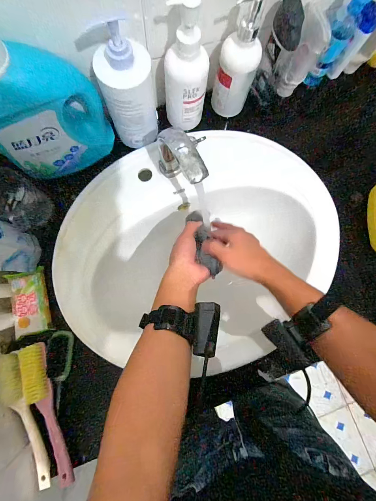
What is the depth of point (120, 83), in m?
0.381
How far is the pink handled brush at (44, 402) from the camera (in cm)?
42.7
